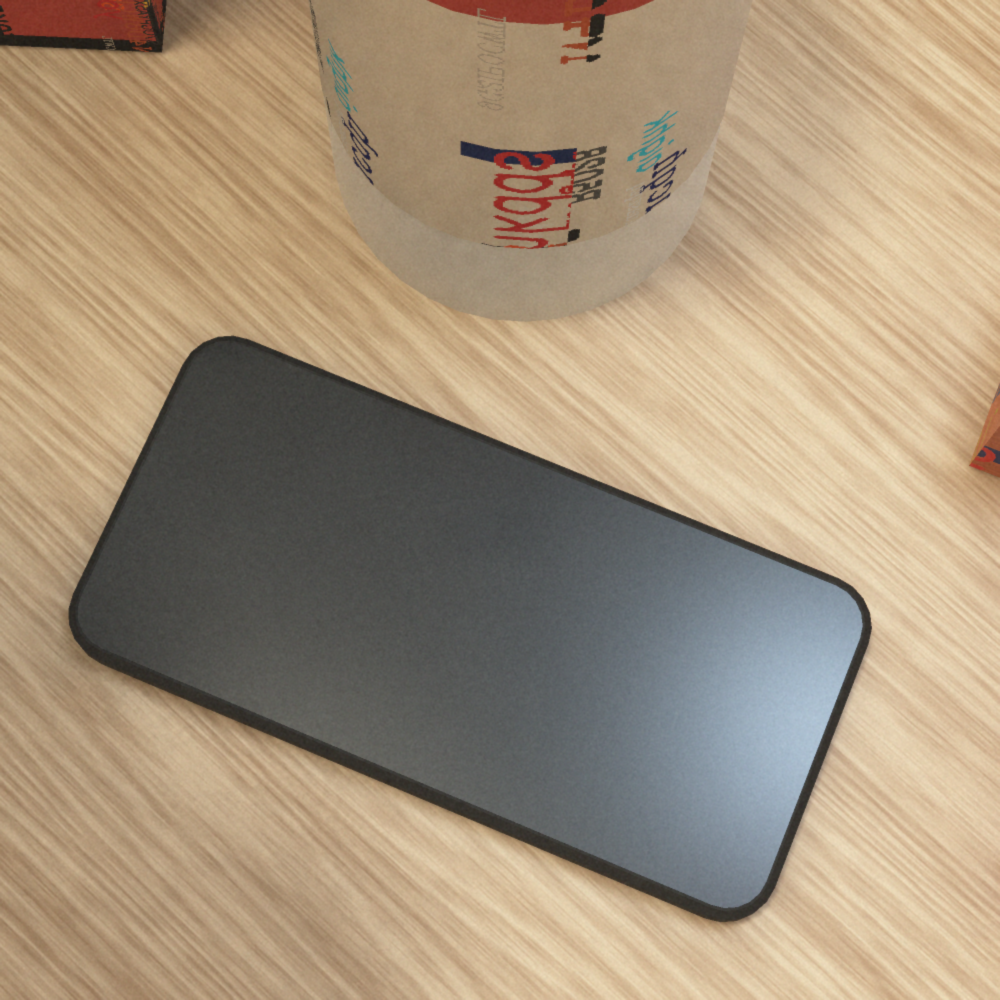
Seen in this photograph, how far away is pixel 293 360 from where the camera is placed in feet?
1.441

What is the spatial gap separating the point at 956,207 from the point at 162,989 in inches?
8.52

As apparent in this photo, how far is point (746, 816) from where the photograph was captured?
1.368 ft

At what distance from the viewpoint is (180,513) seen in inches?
16.95

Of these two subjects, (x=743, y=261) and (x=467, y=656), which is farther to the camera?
(x=743, y=261)

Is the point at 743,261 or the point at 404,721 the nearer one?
the point at 404,721

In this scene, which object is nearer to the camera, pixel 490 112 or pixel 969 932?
pixel 490 112

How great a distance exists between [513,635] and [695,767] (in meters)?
0.041

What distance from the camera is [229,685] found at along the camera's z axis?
422 mm

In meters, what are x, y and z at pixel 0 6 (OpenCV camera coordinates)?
(-0.098, -0.096, 0.446)

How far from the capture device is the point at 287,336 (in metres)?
0.448

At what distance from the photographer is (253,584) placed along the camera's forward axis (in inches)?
16.81

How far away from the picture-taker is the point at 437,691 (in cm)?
42.2

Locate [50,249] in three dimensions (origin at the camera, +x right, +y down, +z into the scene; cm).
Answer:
(-8.9, -5.0, 45.2)

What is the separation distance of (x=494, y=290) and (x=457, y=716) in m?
0.081

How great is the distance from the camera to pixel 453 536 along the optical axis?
430 mm

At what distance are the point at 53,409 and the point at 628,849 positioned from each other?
0.459ft
